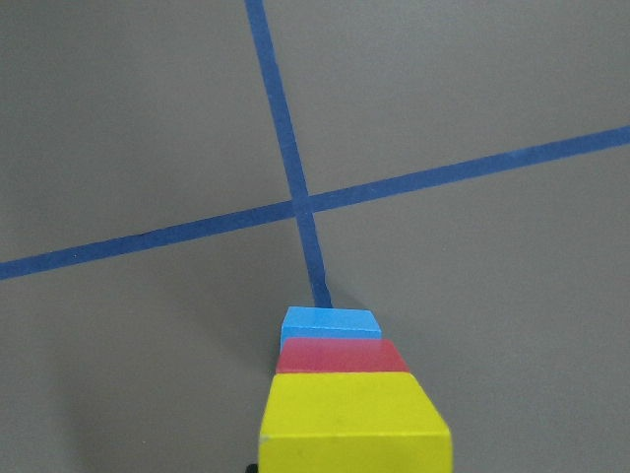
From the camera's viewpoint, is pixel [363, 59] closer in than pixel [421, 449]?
no
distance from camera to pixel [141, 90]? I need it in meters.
0.266 m
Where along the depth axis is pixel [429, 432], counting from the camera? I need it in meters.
0.126 m
